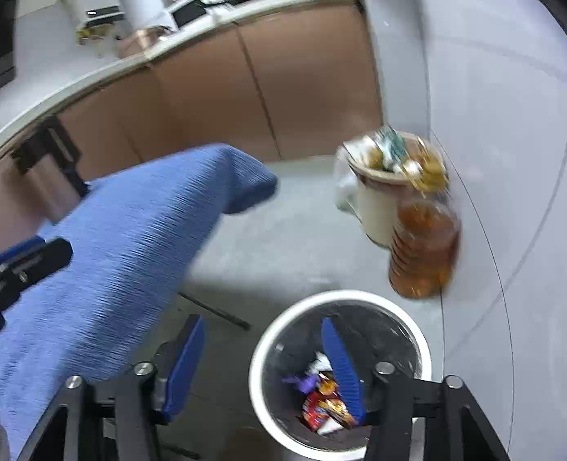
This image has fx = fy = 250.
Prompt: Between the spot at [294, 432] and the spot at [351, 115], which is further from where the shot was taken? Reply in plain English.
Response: Checking the spot at [351, 115] against the spot at [294, 432], the farther from the camera turns out to be the spot at [351, 115].

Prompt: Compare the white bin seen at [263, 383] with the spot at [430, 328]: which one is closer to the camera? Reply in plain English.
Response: Looking at the white bin seen at [263, 383] and the spot at [430, 328], what sits nearer the lens is the white bin seen at [263, 383].

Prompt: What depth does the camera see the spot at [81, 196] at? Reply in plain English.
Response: The depth of the spot at [81, 196] is 18.5 inches.

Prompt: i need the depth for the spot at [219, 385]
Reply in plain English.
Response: The camera sees the spot at [219, 385] at a depth of 21.0 inches.

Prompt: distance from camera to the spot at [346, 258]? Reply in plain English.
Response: Seen from the camera, the spot at [346, 258] lies at a depth of 29.6 inches.

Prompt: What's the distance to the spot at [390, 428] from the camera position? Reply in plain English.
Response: Measured from the camera, the spot at [390, 428] is 1.8 inches away.

